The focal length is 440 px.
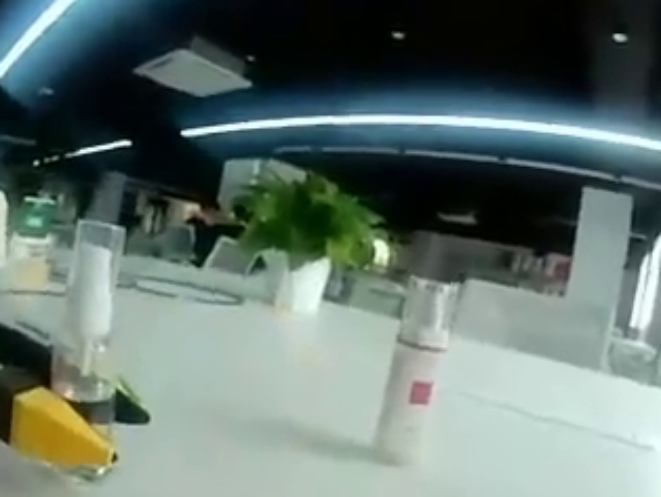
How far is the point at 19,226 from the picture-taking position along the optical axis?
2.284 feet

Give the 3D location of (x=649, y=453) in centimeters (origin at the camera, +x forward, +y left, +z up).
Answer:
(34.2, -33.6, -19.9)

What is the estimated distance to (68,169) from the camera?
4.732m

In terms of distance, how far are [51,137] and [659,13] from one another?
6.171 meters

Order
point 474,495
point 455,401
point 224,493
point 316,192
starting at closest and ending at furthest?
1. point 224,493
2. point 474,495
3. point 455,401
4. point 316,192

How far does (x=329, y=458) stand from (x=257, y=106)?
458.2 centimetres

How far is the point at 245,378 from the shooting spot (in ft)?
1.339

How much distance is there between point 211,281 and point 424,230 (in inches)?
163.00

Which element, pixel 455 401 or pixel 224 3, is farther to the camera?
pixel 224 3

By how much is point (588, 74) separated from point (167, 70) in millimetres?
3549

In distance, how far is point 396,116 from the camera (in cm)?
398.7

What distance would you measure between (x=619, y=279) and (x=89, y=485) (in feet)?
17.793

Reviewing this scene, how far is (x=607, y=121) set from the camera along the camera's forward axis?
3.173 metres

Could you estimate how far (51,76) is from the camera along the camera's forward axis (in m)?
3.962

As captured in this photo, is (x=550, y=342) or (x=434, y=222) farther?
(x=434, y=222)

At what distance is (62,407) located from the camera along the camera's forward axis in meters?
0.155

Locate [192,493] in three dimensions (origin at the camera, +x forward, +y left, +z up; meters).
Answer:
(0.185, 0.068, -0.116)

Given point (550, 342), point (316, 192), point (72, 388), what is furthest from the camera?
point (550, 342)

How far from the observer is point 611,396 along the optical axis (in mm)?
623

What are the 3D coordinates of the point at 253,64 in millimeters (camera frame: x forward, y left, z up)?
(3739, 677, 1671)

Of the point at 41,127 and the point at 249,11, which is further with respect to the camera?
the point at 41,127

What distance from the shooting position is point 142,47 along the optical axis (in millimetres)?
3524

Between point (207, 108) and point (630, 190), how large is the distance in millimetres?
4808
